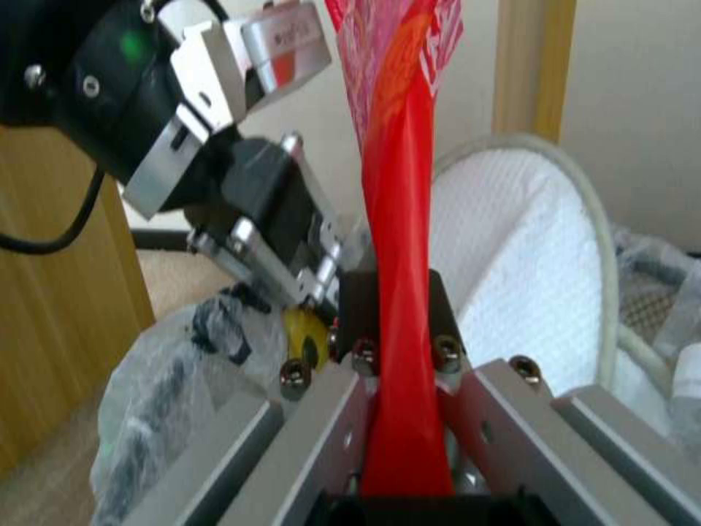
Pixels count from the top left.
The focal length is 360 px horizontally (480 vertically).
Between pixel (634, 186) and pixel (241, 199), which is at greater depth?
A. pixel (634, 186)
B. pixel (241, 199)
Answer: A
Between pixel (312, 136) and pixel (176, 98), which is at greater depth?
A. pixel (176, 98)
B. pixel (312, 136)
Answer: B
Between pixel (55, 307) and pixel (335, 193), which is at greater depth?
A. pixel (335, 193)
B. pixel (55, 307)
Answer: A
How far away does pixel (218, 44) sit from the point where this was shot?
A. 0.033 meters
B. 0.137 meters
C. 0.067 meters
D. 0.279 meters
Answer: B
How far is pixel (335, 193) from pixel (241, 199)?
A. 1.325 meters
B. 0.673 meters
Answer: B
